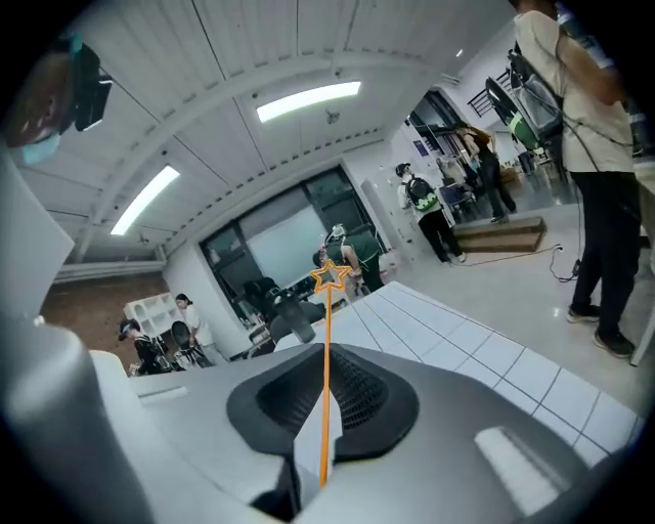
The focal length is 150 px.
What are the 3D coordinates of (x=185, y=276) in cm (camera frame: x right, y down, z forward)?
(-294.4, 21.8, 255.5)

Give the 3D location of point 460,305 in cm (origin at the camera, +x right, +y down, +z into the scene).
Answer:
(130.8, 38.6, 122.6)

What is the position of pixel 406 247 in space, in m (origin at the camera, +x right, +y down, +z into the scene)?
(1.385, -0.334, 2.510)

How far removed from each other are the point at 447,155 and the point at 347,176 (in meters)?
2.959

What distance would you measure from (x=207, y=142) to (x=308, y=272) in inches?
107.93

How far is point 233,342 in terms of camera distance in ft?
8.973

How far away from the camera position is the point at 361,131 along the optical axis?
262.1 centimetres

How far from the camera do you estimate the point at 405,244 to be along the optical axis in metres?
2.507

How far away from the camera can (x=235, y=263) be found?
9.888 feet

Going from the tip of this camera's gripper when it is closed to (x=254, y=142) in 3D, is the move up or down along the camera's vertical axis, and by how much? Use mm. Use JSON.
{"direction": "up", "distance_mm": 1812}

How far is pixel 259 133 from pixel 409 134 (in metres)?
3.535

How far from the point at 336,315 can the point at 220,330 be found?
3226 mm

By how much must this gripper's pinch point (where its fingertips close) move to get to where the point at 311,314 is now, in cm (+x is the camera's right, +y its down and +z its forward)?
(-11.5, 32.4, 106.5)

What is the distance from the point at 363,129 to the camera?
2.557 m

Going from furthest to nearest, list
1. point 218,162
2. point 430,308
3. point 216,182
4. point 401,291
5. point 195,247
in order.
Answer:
point 195,247, point 216,182, point 218,162, point 401,291, point 430,308

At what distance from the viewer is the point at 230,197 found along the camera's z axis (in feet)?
8.318

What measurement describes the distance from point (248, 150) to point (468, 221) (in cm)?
399.5

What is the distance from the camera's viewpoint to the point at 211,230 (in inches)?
108.71

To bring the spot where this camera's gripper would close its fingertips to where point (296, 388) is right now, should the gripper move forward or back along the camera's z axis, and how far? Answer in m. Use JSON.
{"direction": "back", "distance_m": 0.037}

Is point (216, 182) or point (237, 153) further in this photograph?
point (216, 182)

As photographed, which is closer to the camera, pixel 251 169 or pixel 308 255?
pixel 251 169

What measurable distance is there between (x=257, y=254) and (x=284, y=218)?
3.083 ft

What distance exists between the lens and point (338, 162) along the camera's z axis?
2.941m

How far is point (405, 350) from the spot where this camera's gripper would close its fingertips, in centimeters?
27.9

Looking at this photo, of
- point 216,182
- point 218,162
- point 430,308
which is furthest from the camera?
point 216,182

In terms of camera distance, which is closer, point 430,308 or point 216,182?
point 430,308

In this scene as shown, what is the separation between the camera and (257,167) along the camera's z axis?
2.296 metres
